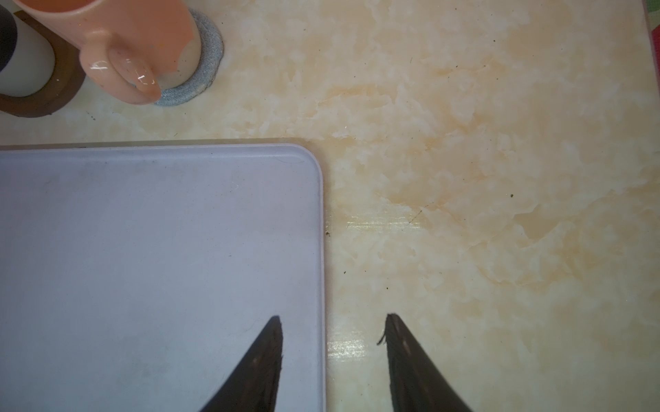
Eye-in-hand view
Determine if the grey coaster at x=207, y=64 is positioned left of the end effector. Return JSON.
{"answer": true}
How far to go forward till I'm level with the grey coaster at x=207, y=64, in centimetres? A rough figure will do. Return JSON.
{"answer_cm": 21}
